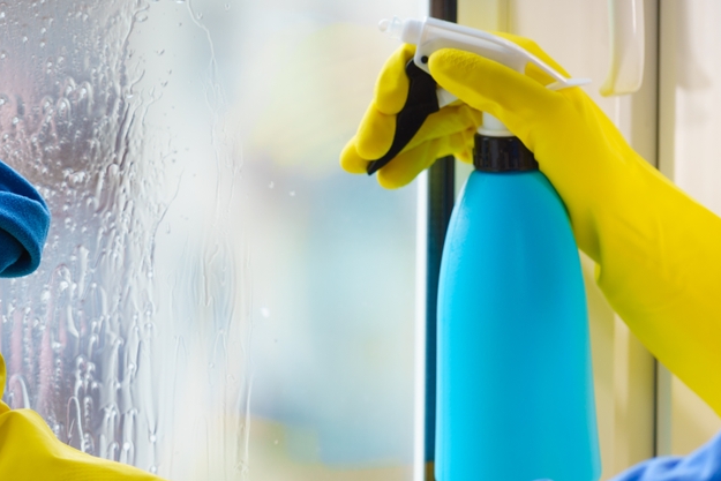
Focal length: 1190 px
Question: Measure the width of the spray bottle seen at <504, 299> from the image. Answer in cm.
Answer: 8.3 centimetres

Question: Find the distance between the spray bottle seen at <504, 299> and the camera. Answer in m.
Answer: 0.666 metres

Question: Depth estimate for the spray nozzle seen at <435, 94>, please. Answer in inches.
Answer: 27.2 inches

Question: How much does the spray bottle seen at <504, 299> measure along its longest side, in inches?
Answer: 10.2 inches

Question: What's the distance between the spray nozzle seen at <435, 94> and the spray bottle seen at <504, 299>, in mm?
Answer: 126 millimetres

